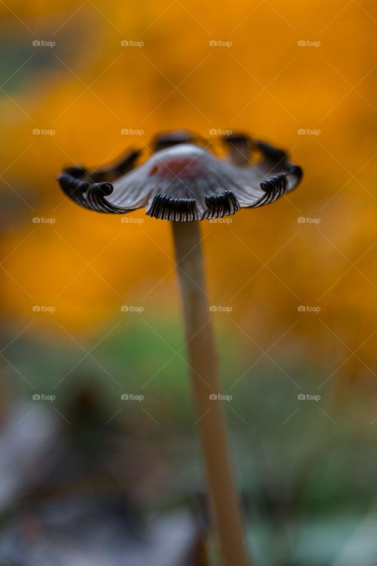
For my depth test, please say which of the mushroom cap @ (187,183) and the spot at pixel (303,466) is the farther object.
spot at pixel (303,466)
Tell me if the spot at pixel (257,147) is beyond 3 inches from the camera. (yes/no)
yes
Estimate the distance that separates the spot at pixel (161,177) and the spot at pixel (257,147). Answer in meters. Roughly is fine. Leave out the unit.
0.02
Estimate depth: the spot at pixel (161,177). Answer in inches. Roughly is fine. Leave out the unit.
5
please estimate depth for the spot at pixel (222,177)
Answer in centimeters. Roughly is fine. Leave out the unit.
13
